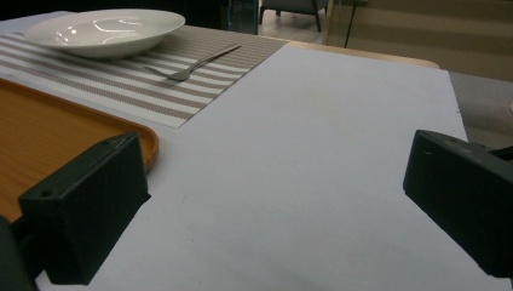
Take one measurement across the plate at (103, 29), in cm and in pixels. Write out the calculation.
True size ≈ 18.5 cm
Opposite edges: (26, 38), (173, 30)
Apparent size = √((173 - 26)² + (38 - 30)²) = 147 px
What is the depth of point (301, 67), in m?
0.357
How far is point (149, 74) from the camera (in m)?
0.329
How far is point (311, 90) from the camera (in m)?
0.301
